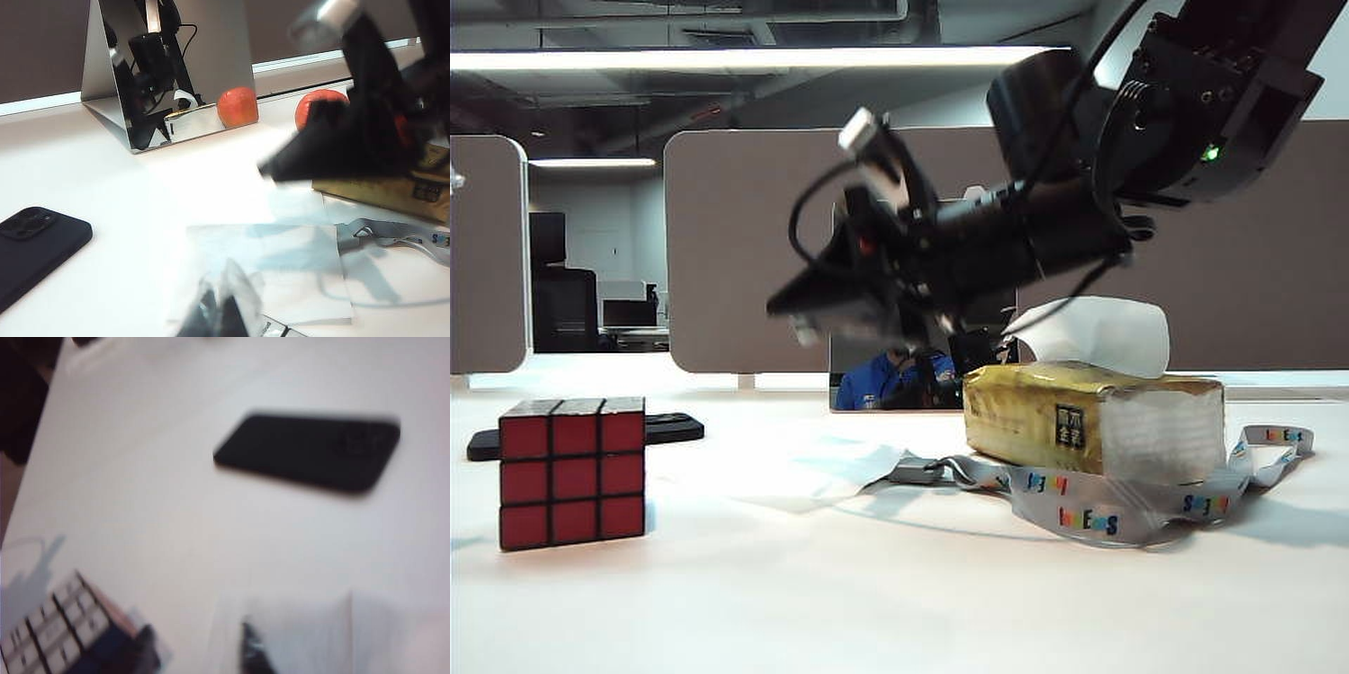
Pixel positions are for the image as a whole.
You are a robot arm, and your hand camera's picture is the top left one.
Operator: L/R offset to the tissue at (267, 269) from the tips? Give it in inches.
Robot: right 0.6 inches
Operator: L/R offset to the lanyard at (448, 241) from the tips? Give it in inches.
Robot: right 6.7 inches
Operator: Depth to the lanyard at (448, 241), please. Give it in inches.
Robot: around 13.9 inches
